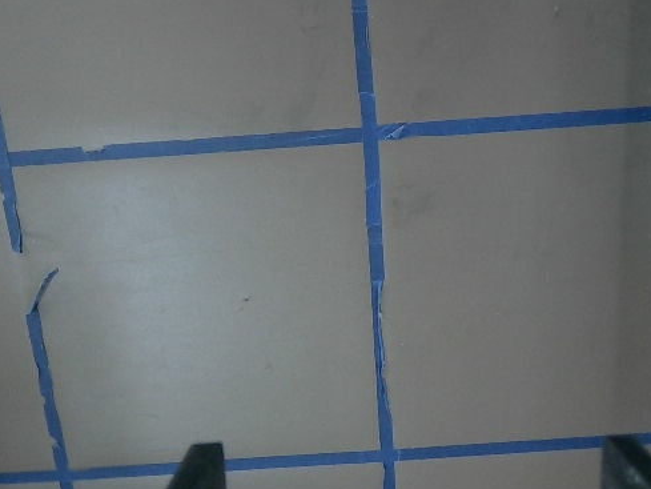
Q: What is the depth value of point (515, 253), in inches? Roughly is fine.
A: 17 inches
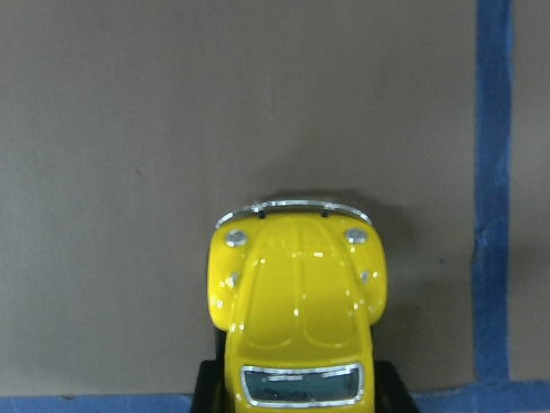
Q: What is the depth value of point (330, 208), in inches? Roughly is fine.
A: 6 inches
